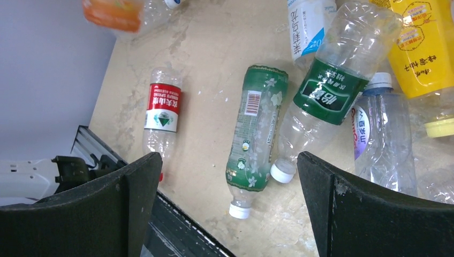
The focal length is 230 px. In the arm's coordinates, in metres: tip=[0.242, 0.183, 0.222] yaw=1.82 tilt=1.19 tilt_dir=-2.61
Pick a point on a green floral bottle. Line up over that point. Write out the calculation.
Green floral bottle: at (257, 126)
Going straight down, the gripper lands at: (319, 168)
Gap right in the image ≈ -0.061 m
Gap up in the image ≈ 0.057 m
Image right, in the arm's axes = (cos(yaw), sin(yaw)) = (cos(1.82), sin(1.82)) = (-0.247, 0.969)
Image up, in the arm's axes = (-sin(yaw), cos(yaw)) = (-0.969, -0.247)
Move = gap right × image right + gap up × image up = -0.061 × (-0.247, 0.969) + 0.057 × (-0.969, -0.247) = (-0.040, -0.073) m
New position = tip + move = (0.242, 0.183) + (-0.040, -0.073) = (0.202, 0.110) m
Length of the move = √((-0.040)² + (-0.073)²) = 0.083 m
Lined up before moving (within 0.02 m)? 0.083 ≥ 0.02, so no
